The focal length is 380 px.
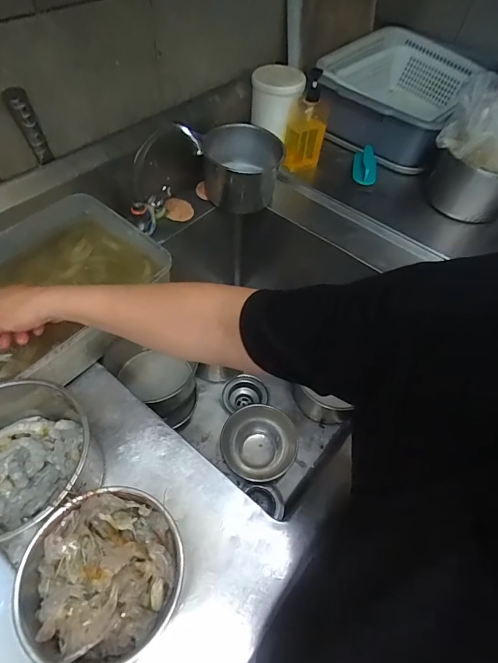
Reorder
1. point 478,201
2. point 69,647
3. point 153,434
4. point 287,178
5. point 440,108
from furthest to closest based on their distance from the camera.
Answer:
point 440,108, point 287,178, point 478,201, point 153,434, point 69,647

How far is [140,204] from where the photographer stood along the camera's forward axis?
0.733 meters

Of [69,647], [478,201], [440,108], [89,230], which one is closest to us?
[69,647]

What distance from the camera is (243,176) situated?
0.770m

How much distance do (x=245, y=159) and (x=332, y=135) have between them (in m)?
0.256

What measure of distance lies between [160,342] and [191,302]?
0.212 ft

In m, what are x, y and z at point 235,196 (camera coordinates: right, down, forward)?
(-0.029, -0.288, 0.818)

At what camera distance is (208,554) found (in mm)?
482

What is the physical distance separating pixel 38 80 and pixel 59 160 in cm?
12.0

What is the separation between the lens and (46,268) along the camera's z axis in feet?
2.043

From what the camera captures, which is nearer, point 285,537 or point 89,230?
point 285,537

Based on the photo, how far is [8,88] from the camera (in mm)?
534

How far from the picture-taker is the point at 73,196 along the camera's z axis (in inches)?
26.08

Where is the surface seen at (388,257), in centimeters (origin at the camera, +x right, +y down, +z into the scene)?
(29.0, -15.5, 79.8)

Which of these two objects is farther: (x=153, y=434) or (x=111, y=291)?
(x=153, y=434)

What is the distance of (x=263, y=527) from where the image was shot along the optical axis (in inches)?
19.56

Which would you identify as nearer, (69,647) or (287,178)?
(69,647)

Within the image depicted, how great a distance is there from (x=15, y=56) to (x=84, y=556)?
2.106 ft

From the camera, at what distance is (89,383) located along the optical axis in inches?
23.35

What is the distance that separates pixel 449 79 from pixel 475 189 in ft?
1.648

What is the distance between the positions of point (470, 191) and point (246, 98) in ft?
1.764

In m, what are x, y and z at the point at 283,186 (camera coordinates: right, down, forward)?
(0.080, -0.340, 0.899)

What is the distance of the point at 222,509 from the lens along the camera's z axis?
50.9 cm
